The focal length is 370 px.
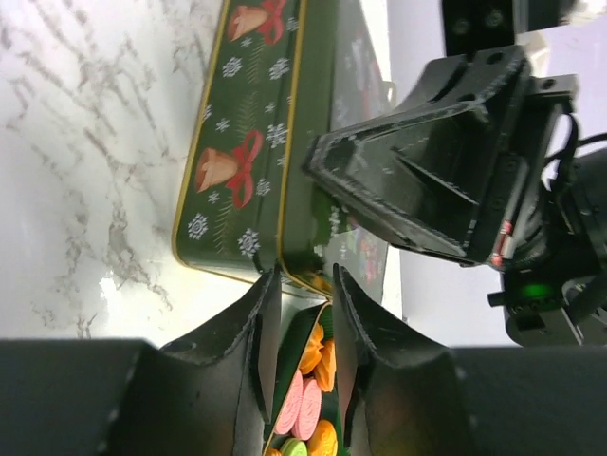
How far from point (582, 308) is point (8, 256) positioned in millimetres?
295

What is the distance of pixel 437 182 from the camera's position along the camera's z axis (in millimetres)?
154

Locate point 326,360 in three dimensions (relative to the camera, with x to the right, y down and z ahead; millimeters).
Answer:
(14, 104, 294)

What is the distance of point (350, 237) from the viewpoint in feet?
0.619

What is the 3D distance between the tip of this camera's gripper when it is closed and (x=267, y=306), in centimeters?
4.6

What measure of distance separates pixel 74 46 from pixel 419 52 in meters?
0.629

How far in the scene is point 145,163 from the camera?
0.152 metres

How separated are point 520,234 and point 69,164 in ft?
0.598

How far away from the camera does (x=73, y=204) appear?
12.4 centimetres

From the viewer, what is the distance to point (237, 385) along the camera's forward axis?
2.41 inches

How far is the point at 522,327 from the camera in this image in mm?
253

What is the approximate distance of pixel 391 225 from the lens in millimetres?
155

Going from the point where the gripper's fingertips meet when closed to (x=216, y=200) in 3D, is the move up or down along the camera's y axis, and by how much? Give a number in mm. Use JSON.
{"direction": "up", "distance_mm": 31}

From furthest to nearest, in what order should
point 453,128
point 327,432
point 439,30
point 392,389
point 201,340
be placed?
1. point 439,30
2. point 327,432
3. point 453,128
4. point 201,340
5. point 392,389

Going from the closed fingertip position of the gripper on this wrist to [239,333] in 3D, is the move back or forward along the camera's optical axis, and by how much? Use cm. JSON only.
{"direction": "back", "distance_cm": 6.8}

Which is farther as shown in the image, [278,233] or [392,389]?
[278,233]

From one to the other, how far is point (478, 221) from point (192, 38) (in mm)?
157

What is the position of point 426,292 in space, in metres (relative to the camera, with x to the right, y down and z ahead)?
(0.249, 0.132, 0.786)

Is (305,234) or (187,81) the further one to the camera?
(187,81)

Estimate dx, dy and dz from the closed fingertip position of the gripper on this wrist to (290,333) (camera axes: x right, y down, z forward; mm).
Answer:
(-11, 55, 112)

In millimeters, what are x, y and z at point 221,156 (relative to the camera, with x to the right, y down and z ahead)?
(-39, -32, 165)

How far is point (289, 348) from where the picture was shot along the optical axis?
25.0cm

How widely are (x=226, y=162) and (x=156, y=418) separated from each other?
13.5 centimetres

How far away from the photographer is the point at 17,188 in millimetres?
108

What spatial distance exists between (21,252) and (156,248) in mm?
53

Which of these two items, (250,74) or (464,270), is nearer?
(250,74)

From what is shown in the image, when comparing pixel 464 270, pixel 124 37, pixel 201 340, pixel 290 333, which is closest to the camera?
pixel 201 340
